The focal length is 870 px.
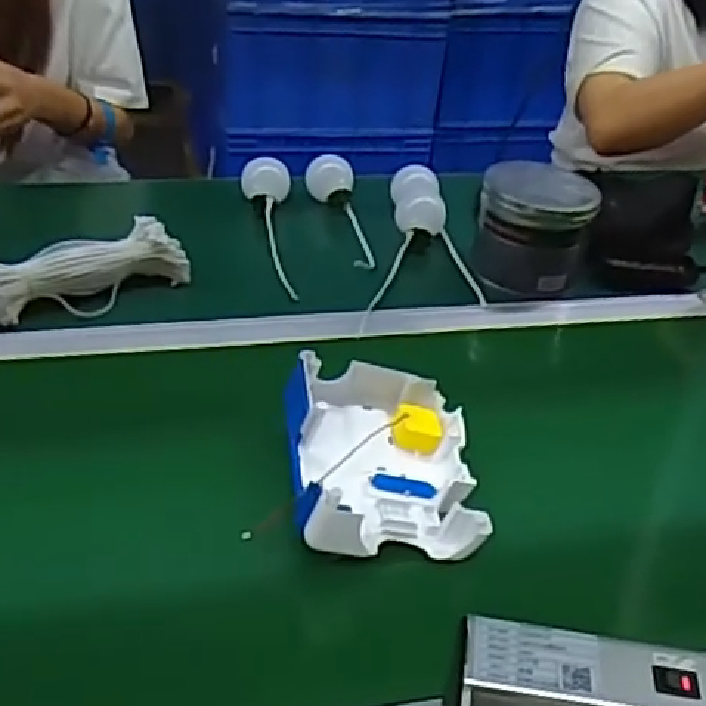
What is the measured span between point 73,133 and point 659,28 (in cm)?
81.7

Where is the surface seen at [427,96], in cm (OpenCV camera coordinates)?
(17.8, -61.0, 207.3)

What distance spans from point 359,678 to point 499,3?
4.992ft

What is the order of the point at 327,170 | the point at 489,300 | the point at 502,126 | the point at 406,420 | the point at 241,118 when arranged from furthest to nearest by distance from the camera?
the point at 502,126, the point at 241,118, the point at 327,170, the point at 489,300, the point at 406,420

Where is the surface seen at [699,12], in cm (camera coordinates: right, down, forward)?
(48.6, -47.7, 121.0)

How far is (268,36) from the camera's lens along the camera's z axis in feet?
6.191

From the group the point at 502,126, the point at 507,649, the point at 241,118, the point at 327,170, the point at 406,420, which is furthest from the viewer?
the point at 502,126

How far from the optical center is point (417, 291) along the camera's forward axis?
1.026m

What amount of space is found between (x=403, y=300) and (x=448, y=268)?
6.5 cm

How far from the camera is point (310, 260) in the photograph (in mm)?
1120

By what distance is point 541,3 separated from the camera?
6.660ft

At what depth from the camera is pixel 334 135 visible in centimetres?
205.8

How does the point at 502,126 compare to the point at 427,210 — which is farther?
the point at 502,126

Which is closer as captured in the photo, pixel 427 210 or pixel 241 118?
pixel 427 210

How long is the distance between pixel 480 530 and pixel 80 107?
84.5 cm

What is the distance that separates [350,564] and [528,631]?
246mm

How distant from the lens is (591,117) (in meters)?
1.173

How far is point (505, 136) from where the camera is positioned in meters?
2.141

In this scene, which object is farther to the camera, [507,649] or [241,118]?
[241,118]

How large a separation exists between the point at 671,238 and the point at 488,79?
1.163 m

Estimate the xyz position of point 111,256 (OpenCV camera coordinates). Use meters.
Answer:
(-0.248, -0.099, 0.904)

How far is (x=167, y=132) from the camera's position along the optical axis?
2621mm

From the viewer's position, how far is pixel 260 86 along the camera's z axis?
6.360 ft
